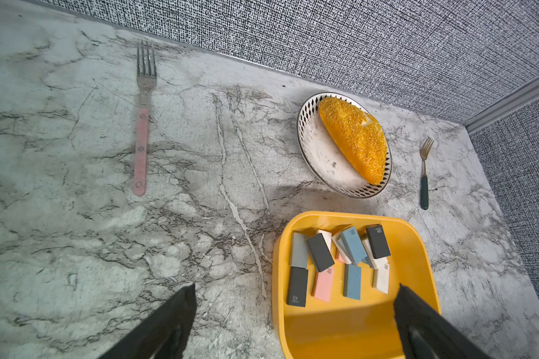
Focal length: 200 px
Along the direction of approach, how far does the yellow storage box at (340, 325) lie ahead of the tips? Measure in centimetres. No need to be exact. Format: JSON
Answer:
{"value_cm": 11}
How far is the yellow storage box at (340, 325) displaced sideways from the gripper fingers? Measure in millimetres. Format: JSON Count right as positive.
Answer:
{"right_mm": 69}
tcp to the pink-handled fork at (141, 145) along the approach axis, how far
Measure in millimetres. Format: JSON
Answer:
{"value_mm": 190}
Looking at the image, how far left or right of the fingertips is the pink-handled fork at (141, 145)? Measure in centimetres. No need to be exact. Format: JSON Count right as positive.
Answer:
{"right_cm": -19}
